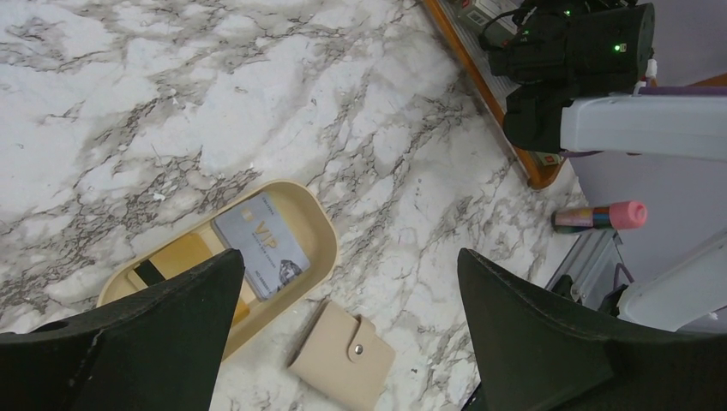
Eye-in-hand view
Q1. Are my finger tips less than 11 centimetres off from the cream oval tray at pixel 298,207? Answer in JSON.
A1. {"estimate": false}

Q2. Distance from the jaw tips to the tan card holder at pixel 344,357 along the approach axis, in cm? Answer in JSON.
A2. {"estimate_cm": 4.2}

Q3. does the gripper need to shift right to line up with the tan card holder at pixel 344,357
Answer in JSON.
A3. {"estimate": false}

